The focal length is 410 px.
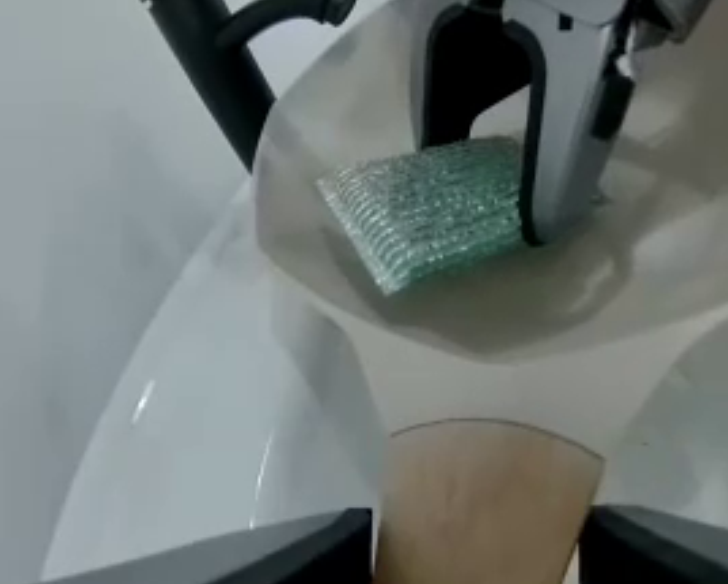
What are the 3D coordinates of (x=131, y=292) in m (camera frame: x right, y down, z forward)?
(-0.168, -0.001, 0.293)

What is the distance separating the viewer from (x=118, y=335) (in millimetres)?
280

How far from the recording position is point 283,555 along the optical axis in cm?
6.6

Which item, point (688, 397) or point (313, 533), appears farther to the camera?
point (688, 397)

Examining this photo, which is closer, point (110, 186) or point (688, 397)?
point (688, 397)

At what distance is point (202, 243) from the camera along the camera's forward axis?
323mm

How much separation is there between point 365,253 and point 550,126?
0.280ft

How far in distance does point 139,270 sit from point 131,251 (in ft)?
0.048

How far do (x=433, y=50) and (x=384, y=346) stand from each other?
0.499ft

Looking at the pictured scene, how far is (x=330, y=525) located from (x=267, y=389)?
14.0 centimetres

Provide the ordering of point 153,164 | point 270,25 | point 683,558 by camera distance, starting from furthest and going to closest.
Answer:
point 153,164 > point 270,25 > point 683,558

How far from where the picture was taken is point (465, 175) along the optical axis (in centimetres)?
17.7

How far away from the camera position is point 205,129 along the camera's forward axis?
0.350 meters

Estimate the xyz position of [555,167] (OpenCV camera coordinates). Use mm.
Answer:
(69, -48, 137)

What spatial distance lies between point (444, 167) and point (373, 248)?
56mm

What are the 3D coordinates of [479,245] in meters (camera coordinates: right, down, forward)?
(0.046, -0.019, 0.161)

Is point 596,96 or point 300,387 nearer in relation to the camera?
point 596,96

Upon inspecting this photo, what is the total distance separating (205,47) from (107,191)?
0.126 m

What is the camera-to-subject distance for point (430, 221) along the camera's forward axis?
16.2 centimetres

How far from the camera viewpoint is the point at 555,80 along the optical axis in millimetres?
122

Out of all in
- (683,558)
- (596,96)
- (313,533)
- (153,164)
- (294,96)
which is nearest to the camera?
(683,558)

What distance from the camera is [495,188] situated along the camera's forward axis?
16.9 centimetres

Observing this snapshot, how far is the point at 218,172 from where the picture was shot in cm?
36.3
